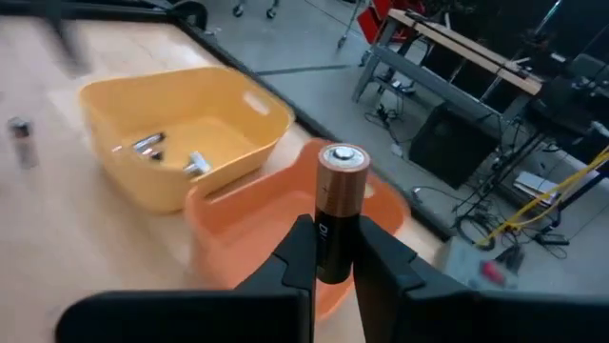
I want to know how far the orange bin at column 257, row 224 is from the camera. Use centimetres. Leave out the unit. 34.1
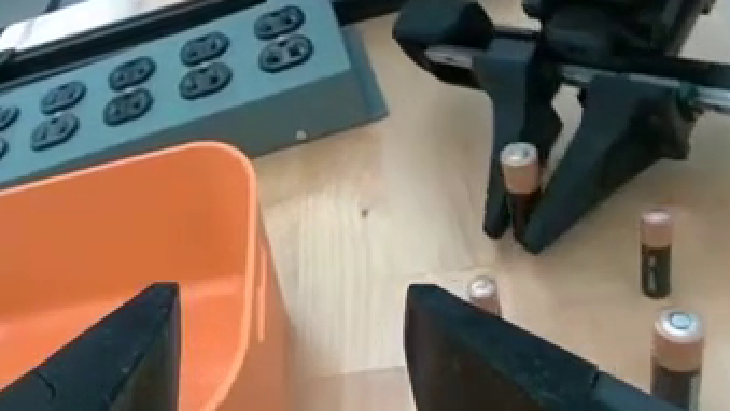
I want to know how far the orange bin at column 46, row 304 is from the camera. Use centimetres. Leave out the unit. 34.3
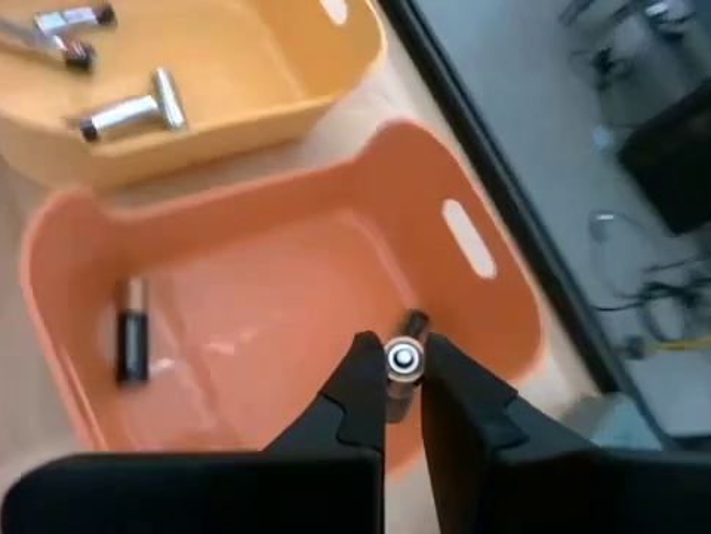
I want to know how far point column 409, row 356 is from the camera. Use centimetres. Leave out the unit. 9.5
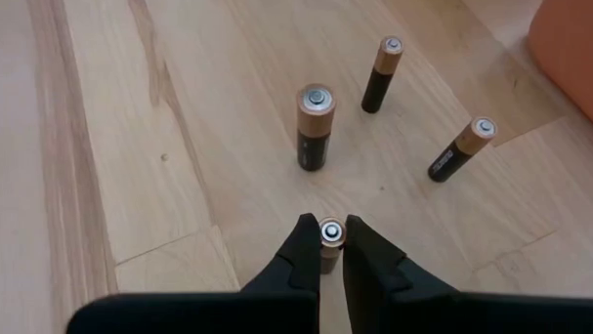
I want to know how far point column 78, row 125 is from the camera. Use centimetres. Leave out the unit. 16.4
